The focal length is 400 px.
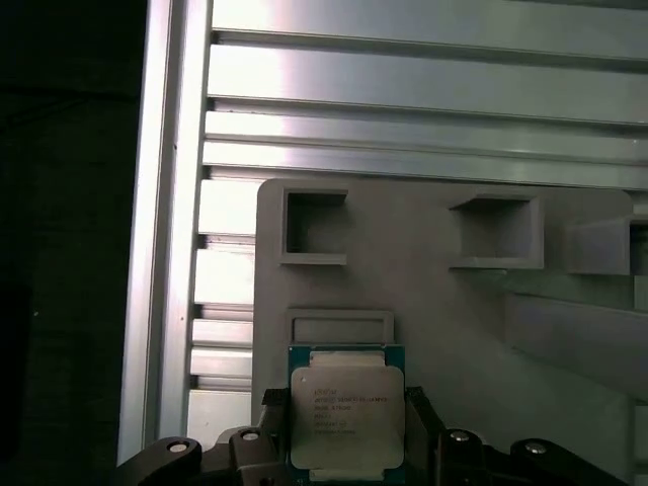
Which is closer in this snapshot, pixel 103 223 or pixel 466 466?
pixel 466 466

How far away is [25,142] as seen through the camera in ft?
3.436

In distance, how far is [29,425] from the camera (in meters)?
1.024

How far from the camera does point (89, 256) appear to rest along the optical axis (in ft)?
3.420

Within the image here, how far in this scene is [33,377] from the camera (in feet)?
3.367

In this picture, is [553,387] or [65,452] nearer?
[553,387]

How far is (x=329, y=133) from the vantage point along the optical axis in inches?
9.25

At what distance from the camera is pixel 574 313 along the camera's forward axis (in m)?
0.170

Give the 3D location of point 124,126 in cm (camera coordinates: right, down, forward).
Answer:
(-52.3, -32.0, 105.4)

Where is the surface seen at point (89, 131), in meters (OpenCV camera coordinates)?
(-0.614, -0.307, 1.051)

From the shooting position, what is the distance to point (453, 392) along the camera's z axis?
22.5cm

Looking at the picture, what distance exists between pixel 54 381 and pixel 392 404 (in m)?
1.171

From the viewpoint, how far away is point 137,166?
0.750 ft

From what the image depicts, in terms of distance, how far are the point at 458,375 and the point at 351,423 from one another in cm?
10.2

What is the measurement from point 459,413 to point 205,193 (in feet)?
0.625

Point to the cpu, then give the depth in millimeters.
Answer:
[345,413], 148 millimeters

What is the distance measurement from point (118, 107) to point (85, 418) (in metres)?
0.816
